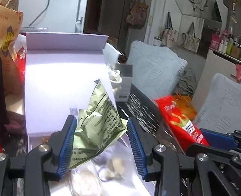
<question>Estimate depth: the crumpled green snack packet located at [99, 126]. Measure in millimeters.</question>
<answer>102 mm.</answer>
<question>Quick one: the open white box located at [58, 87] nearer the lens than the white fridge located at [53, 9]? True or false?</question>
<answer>True.</answer>
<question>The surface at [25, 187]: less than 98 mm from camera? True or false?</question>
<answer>True.</answer>
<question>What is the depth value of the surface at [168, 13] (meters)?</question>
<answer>1.839 m.</answer>
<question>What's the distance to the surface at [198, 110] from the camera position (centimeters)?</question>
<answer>168.4 cm.</answer>
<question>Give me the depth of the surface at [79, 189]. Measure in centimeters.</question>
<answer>23.1 cm.</answer>
